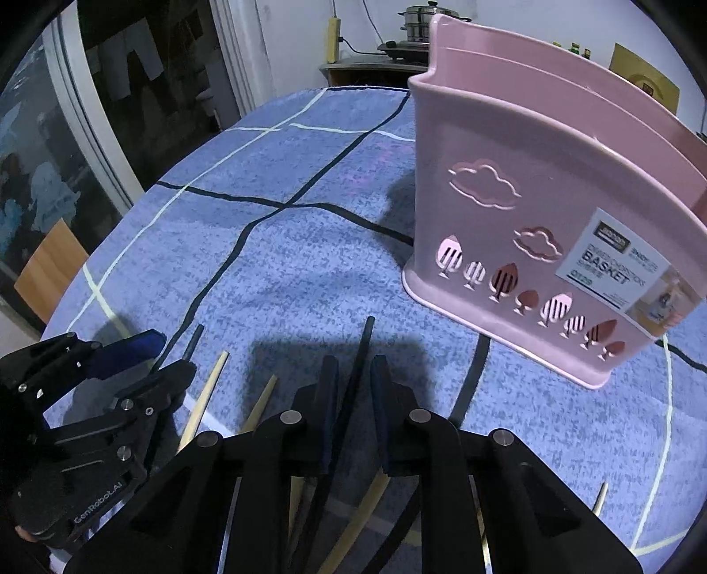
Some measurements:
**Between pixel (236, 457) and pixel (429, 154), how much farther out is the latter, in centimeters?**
2.1 centimeters

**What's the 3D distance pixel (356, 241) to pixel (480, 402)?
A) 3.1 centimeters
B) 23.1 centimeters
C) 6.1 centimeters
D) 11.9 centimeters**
D

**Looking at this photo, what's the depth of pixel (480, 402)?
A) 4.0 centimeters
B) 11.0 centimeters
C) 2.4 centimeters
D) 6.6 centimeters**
B

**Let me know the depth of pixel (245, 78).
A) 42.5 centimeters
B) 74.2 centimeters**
B

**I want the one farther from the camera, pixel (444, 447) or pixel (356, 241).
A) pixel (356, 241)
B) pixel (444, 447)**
A

